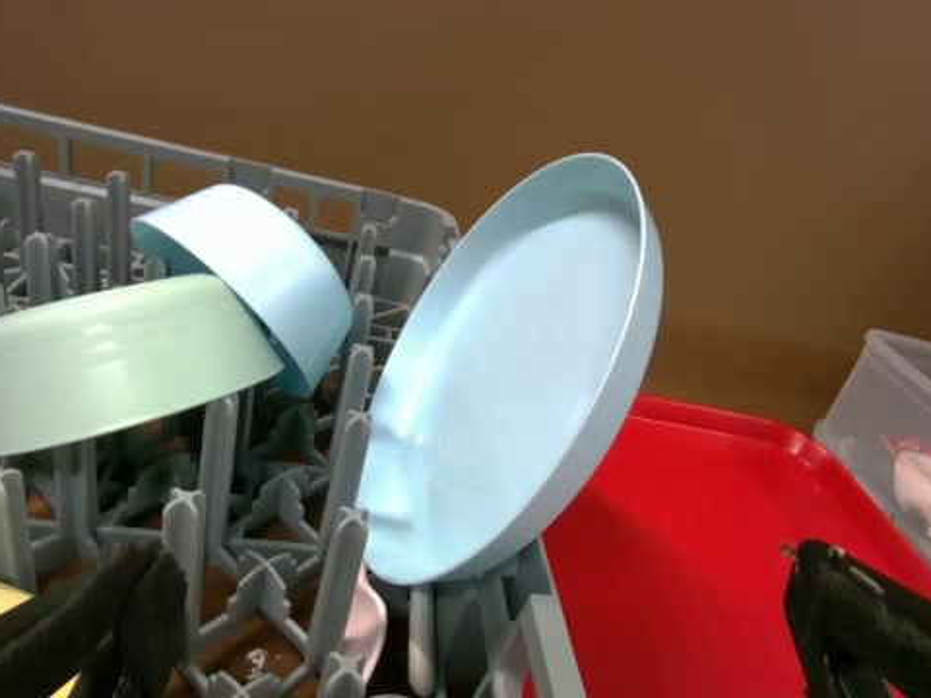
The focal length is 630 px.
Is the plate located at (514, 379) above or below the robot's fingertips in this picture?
Above.
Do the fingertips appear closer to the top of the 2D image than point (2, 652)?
Yes.
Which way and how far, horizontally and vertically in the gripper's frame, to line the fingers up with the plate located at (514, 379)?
Right 13 mm, down 60 mm.
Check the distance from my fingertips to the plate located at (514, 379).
182 mm.
